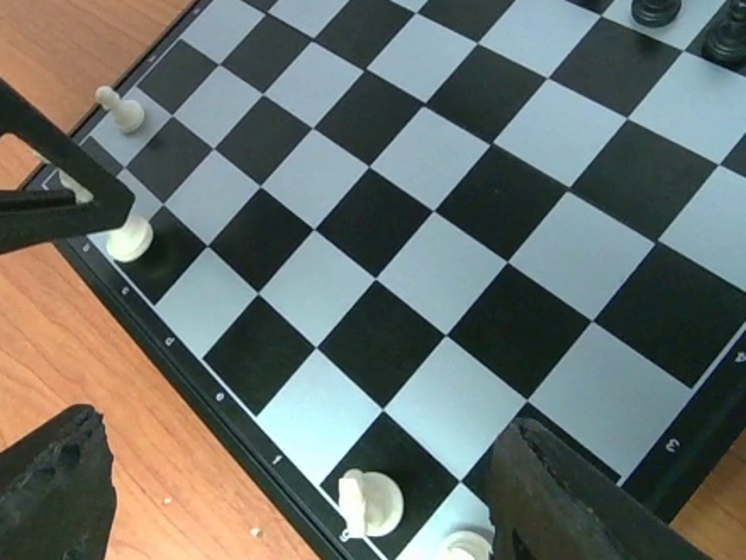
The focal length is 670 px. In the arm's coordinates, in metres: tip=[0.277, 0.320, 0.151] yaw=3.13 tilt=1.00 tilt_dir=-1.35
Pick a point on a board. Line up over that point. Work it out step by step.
Board: at (455, 201)
Going straight down, the gripper lands at: (449, 496)
Gap right in the picture ≈ 0.012 m
Gap up in the picture ≈ 0.096 m
Picture right, in the arm's axes = (cos(yaw), sin(yaw)) = (cos(3.13), sin(3.13)) = (-1.000, 0.012)
Picture up, in the arm's axes = (-sin(yaw), cos(yaw)) = (-0.012, -1.000)
Move = gap right · picture right + gap up · picture up = 0.012 · (-1.000, 0.012) + 0.096 · (-0.012, -1.000) = (-0.013, -0.096) m
Goal = tip + move = (0.277, 0.320) + (-0.013, -0.096) = (0.264, 0.224) m
Distance to move = √((-0.013)² + (-0.096)²) = 0.097 m
Lined up already (within 0.02 m)? 0.097 ≥ 0.02, so no
